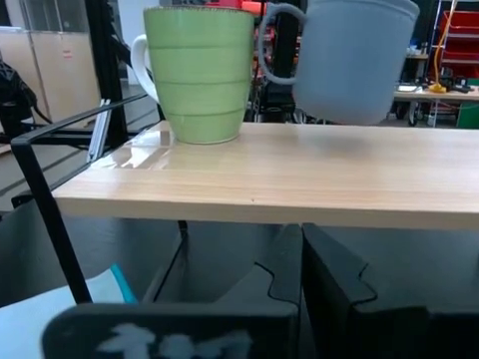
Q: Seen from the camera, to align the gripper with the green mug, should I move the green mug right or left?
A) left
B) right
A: B
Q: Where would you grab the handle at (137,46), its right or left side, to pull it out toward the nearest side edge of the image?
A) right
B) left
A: B
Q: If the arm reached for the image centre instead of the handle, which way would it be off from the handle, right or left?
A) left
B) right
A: B
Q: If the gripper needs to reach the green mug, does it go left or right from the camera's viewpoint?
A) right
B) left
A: B
